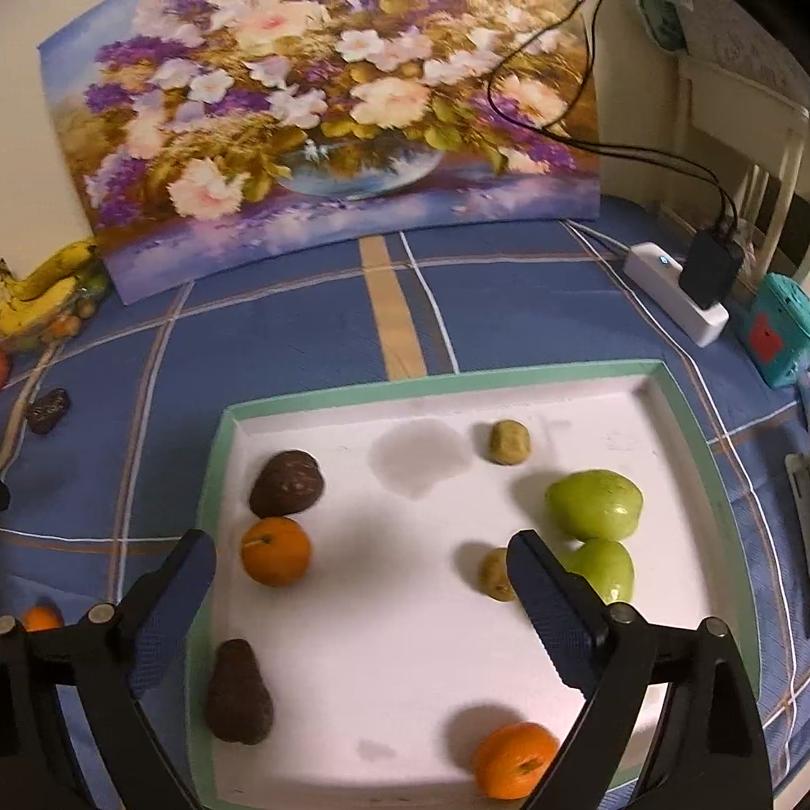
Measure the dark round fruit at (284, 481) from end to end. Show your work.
True size ≈ 3.3 cm
Opposite edges: (278, 452), (291, 515)
Size in pixels = √((291 - 278)² + (515 - 452)²) = 64 px
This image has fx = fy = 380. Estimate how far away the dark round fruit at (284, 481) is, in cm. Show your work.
Depth = focal length × true size / size in pixels = 380 × 3.3 / 64 = 19.6 cm
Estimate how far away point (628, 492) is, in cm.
14.8
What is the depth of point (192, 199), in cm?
31.3
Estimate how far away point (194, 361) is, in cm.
29.3
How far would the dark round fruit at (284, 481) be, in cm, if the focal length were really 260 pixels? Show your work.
Depth = focal length × true size / size in pixels = 260 × 3.3 / 64 = 13.4 cm
